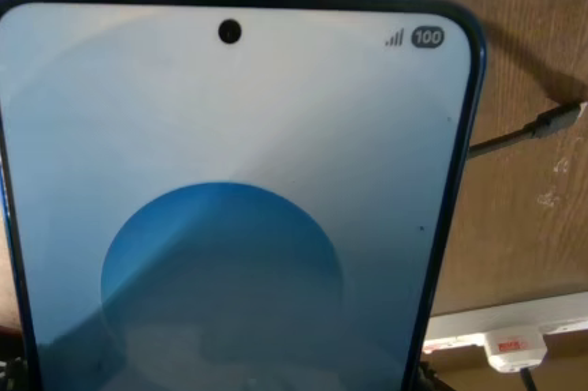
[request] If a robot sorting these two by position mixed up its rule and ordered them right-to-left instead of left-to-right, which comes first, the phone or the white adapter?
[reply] the white adapter
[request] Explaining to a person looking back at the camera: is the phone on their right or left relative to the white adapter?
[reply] right
